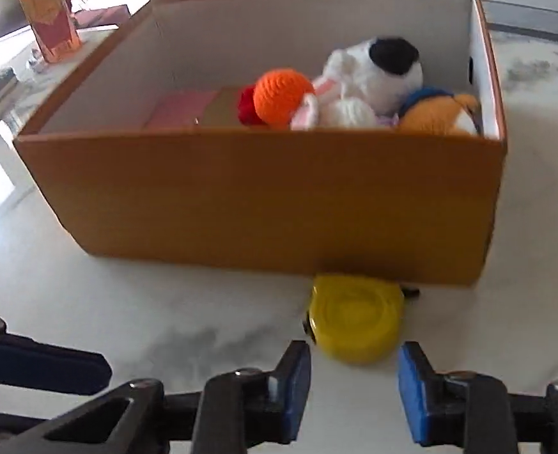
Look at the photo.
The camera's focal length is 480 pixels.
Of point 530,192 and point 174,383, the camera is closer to point 174,383.
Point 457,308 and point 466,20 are 23.8 cm apart.
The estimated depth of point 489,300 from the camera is 27.3 cm.
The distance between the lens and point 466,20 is 34.8 cm.
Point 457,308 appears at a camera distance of 27.5 cm.
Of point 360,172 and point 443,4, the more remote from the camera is point 443,4.
